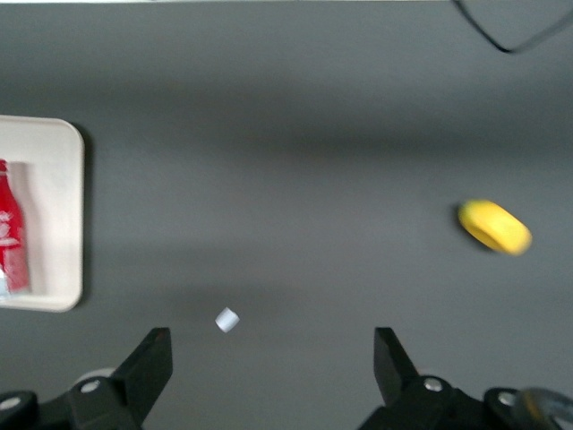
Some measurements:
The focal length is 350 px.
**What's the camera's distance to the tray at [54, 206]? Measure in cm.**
48.5 cm

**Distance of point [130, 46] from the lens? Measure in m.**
0.466 m

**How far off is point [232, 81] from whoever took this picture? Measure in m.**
0.465 m

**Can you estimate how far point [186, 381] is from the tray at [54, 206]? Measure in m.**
0.313 m

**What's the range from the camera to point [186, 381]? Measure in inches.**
19.5 in

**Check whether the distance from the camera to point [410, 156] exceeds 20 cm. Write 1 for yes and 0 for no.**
1

